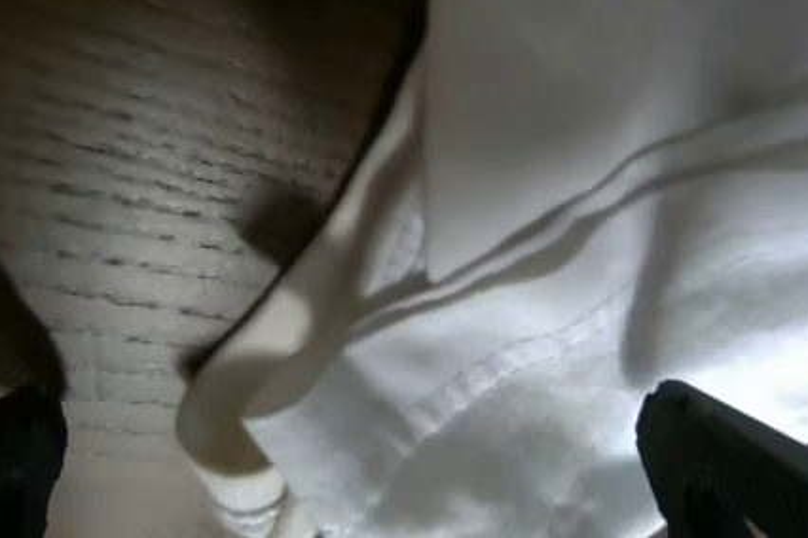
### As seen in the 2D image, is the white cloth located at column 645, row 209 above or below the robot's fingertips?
above

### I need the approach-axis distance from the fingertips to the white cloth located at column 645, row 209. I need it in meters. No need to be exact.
0.01 meters

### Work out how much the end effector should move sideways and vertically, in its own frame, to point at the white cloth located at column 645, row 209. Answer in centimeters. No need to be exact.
right by 4 centimeters and up by 3 centimeters

